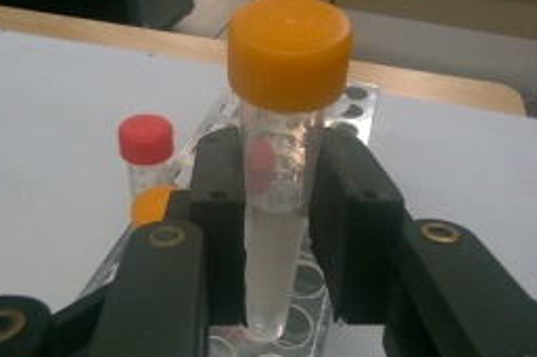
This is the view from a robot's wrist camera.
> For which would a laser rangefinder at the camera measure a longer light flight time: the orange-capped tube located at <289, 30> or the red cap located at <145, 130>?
The red cap
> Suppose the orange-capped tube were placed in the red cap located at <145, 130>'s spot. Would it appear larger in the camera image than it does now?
No
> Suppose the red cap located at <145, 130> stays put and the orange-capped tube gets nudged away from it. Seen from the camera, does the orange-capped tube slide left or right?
Right
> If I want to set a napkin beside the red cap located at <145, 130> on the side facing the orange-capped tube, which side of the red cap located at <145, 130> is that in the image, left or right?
Right
